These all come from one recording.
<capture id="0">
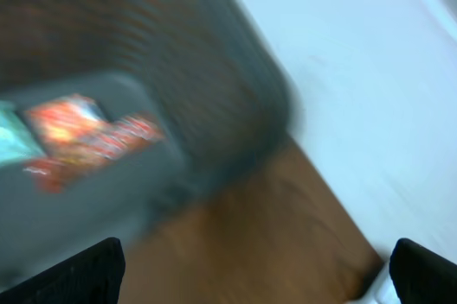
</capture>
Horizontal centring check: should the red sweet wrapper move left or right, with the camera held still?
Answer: Right.
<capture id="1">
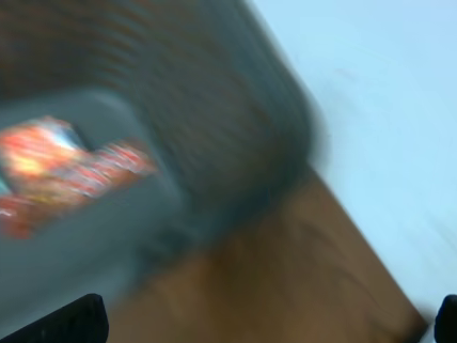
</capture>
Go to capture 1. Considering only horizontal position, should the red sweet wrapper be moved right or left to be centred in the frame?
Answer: Right.
